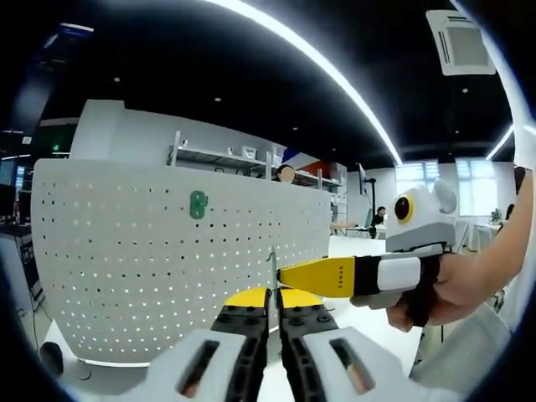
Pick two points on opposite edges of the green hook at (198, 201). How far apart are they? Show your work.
Physical size ≈ 4.4 cm
Edges: (197, 219), (199, 191)
Apparent size = √((199 - 197)² + (219 - 191)²) = 28 px
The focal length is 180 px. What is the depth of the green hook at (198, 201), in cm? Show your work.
Depth = focal length · physical size / apparent size = 180 · 4.4 / 28 = 28.3 cm
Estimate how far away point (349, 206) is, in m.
5.118
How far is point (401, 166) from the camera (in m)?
4.589
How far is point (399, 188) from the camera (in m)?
4.615
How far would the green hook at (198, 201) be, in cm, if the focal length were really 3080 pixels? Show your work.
Depth = focal length · physical size / apparent size = 3080 · 4.4 / 28 = 484.0 cm
